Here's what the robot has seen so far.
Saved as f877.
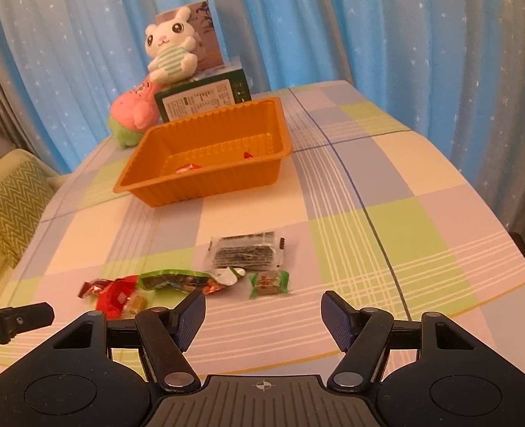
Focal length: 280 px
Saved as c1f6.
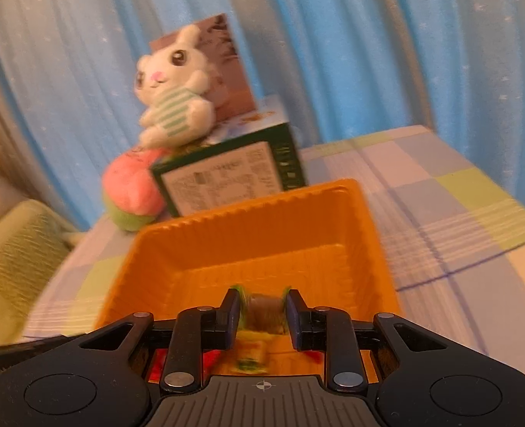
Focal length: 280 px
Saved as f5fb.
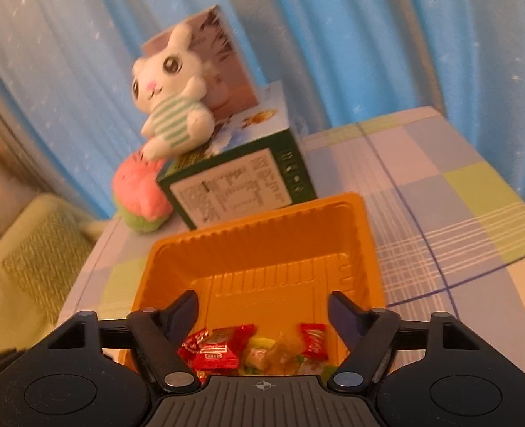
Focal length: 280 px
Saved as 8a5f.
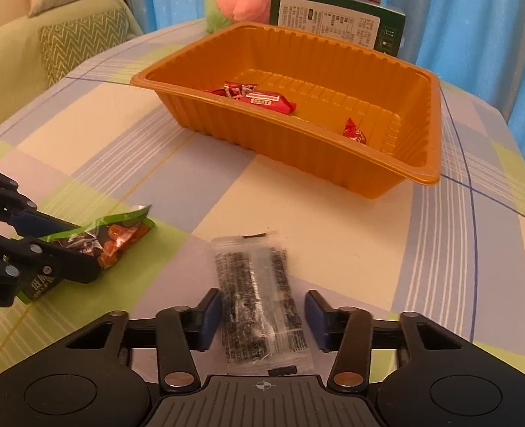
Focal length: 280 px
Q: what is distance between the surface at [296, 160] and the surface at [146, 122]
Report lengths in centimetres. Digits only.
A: 17.4
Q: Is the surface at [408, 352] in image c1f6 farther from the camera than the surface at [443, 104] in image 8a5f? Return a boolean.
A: false
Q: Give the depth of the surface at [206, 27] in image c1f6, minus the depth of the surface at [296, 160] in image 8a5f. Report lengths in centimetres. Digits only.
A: 15.6
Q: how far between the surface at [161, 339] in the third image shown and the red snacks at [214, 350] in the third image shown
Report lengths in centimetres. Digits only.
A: 20.9
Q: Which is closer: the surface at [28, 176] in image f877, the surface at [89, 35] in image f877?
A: surface at [89, 35] in image f877
